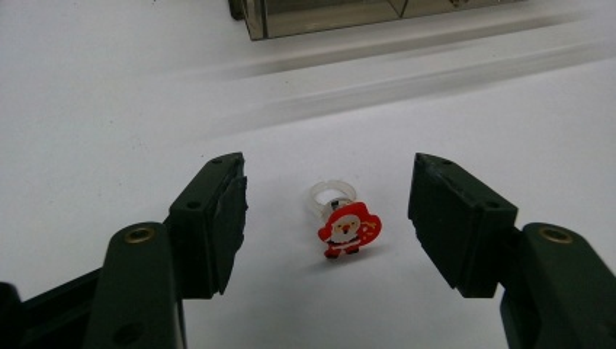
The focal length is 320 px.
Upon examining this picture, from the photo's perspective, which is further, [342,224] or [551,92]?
[551,92]

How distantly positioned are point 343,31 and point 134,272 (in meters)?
0.20

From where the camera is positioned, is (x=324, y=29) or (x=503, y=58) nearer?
(x=324, y=29)

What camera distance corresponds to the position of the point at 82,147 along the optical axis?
15.3 centimetres

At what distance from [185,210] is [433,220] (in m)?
0.07

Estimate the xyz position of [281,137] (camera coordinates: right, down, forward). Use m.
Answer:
(-0.014, -0.019, 0.160)

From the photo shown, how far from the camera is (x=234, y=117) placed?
6.55 inches

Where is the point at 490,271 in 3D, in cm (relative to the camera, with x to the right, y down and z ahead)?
(4.4, 2.4, 7.6)

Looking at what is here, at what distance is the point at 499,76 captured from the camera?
190 mm

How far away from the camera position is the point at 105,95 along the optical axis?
0.566 feet

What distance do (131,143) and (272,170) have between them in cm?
7.2

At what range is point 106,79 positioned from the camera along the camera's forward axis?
0.18 meters

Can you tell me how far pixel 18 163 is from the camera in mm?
147

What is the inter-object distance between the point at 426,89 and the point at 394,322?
0.422 ft

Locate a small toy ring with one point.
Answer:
[346, 226]

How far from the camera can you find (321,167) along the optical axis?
5.93 inches

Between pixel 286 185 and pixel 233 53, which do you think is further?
pixel 233 53

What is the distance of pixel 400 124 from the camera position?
0.17m
